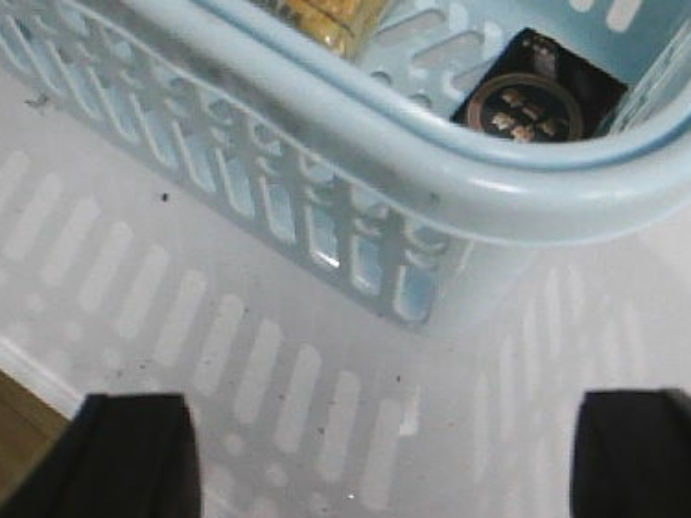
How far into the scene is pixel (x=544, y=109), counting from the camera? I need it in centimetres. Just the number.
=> 37.9
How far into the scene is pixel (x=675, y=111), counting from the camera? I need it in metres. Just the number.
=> 0.194
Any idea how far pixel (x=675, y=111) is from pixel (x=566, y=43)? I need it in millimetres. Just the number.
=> 239
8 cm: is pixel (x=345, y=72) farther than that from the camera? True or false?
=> true
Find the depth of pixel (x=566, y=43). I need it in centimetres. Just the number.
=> 42.1
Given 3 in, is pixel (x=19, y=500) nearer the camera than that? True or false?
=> false
